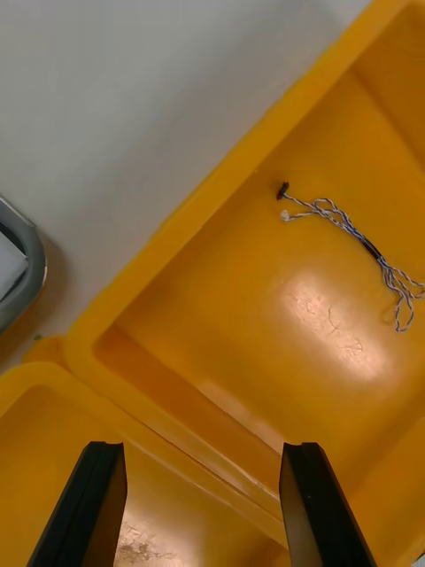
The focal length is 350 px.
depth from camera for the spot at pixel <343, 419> 32.6 cm
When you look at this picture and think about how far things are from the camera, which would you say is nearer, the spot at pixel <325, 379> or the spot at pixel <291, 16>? the spot at pixel <291, 16>
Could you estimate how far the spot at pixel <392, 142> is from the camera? 28.0 cm
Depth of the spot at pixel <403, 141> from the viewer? 28.1 cm
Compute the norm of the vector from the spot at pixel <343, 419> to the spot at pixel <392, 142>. 24.7 cm
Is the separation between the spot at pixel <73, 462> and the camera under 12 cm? no
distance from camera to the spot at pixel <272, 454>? 30.8 cm
